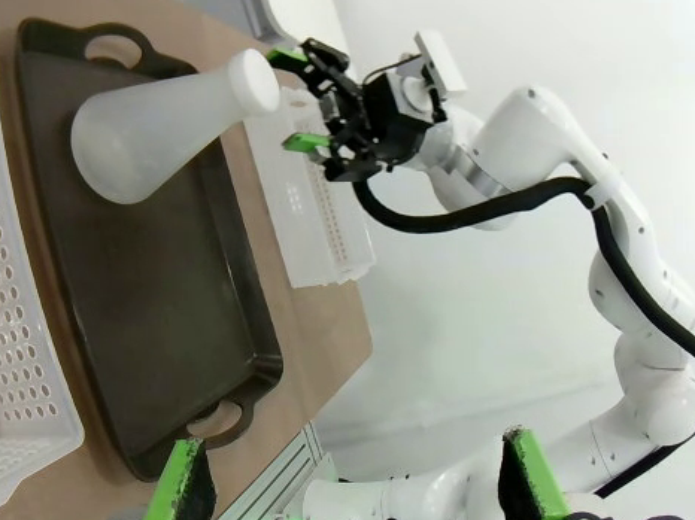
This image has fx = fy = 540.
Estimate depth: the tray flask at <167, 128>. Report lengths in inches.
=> 15.7 inches
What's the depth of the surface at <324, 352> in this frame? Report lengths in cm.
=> 83.1 centimeters
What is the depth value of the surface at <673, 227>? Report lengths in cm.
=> 163.7 centimeters
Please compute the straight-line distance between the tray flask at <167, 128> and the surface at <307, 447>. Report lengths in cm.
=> 77.7 centimeters
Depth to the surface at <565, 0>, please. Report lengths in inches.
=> 59.4 inches
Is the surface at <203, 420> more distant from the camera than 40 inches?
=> no
